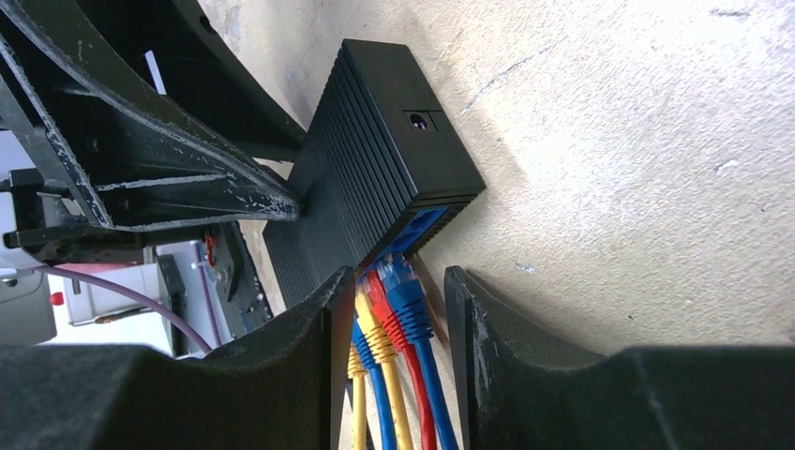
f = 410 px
forward gap from fingertips along the tool axis to the red plug located at (380, 295) - 0.011 meters
nearer to end effector the switch located at (375, 159) vs the blue plug located at (410, 302) - The blue plug
the red plug located at (380, 295) lateral position vs fingertips - 0.008 meters to the left
